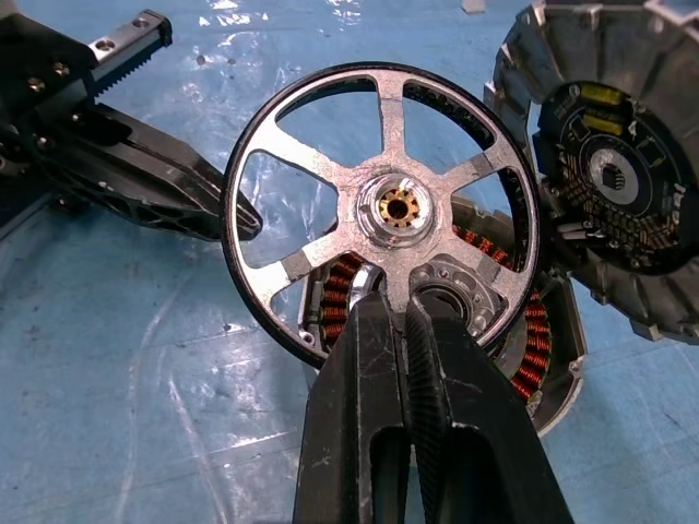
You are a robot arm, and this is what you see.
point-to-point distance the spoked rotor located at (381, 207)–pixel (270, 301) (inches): 1.3
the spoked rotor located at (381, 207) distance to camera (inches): 4.0
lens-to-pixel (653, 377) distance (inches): 6.7
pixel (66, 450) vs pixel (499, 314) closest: pixel (499, 314)
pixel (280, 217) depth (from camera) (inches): 7.6
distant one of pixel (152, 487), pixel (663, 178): pixel (152, 487)
